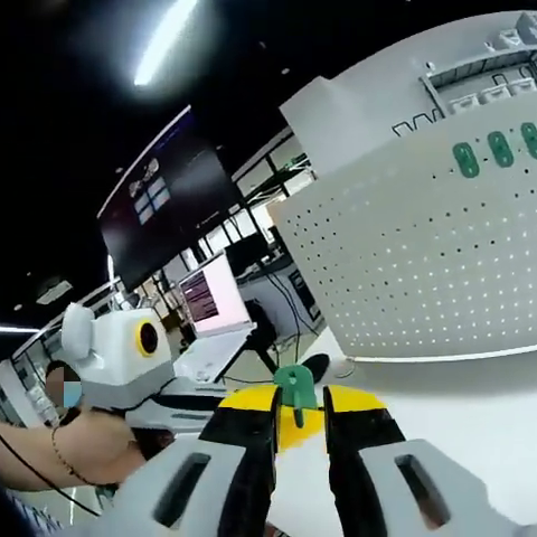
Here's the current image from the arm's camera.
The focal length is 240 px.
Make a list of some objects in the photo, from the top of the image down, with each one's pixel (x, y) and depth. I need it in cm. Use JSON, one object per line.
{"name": "large black tv screen", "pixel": [179, 190], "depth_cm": 55.8}
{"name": "black computer monitor", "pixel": [251, 250], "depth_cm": 298.5}
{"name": "laptop", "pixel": [216, 310], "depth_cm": 75.8}
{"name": "black computer mouse", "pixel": [318, 365], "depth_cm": 54.3}

